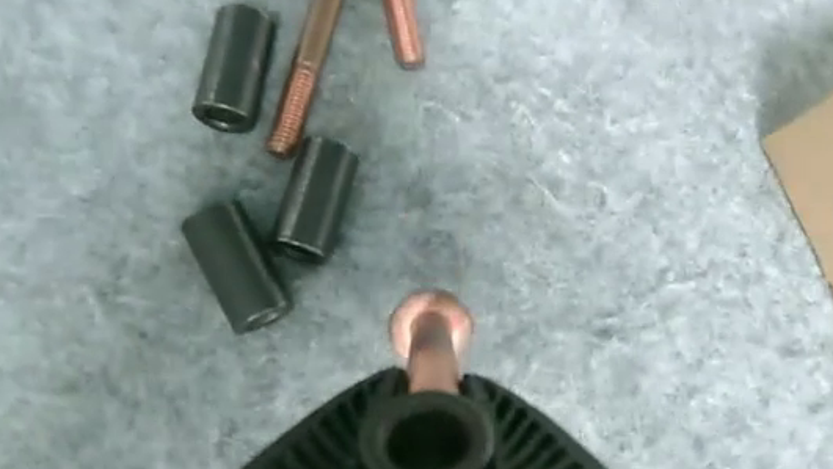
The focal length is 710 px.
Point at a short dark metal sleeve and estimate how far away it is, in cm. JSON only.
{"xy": [232, 76], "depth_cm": 20.4}
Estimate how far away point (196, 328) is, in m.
0.20
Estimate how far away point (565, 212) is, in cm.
23.6
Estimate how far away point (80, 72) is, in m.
0.21
